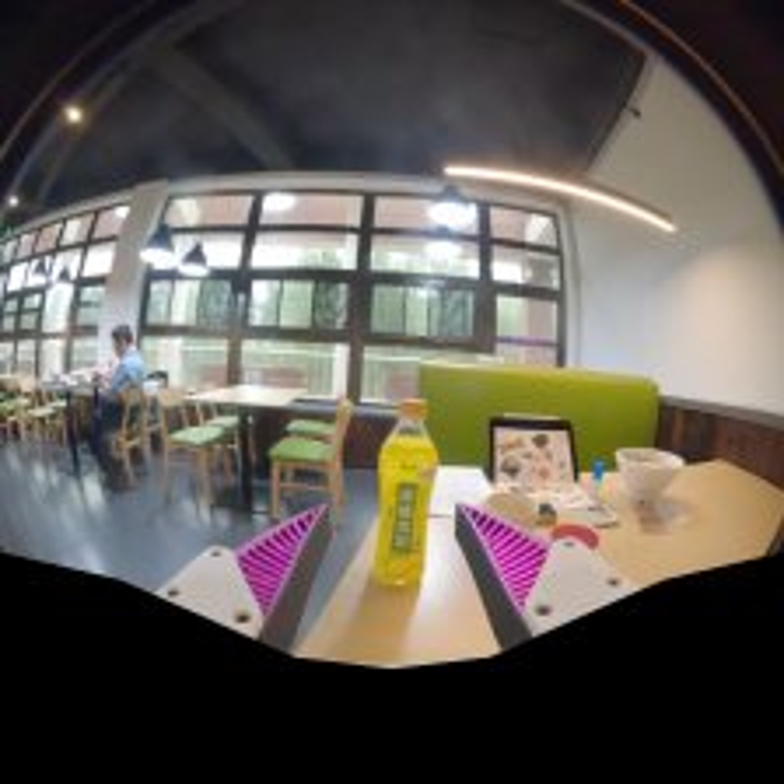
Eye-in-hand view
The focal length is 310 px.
Input: How wide is the plastic bottle at (407,460), for grasping purposes?
A) 0.03 m
B) 0.05 m
C) 0.08 m
Output: B) 0.05 m
Input: The long ceiling light at (607,197) and the white bowl at (645,470): which is further from the camera?
A) the long ceiling light
B) the white bowl
Output: A) the long ceiling light
Input: what is distance of the plastic bottle at (407,460) to the camera
A) 0.49 m
B) 0.18 m
C) 0.11 m
D) 0.29 m
Output: D) 0.29 m
Input: Could you tell me how far apart the long ceiling light at (607,197) and the white bowl at (645,470) really are?
A) 1.16 m
B) 0.55 m
Output: A) 1.16 m
